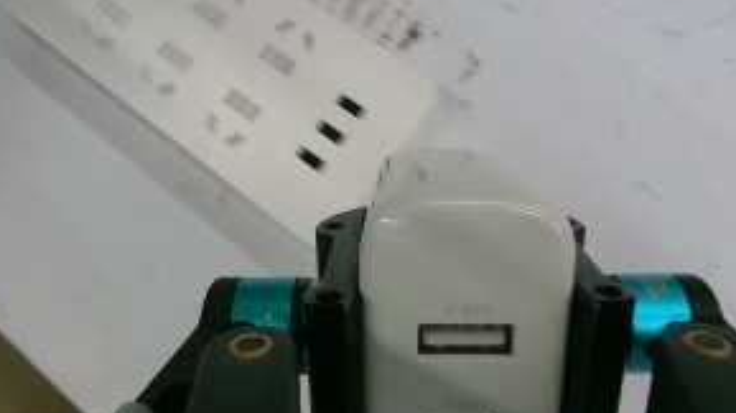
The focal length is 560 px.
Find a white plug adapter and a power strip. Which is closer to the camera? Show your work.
White plug adapter: at (467, 240), depth ≈ 7.6 cm
Power strip: at (286, 100), depth ≈ 23.9 cm
Depths: 7.6 < 23.9
Answer: white plug adapter
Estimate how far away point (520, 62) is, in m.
0.256
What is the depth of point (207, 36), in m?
0.250
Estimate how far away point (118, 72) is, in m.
0.255
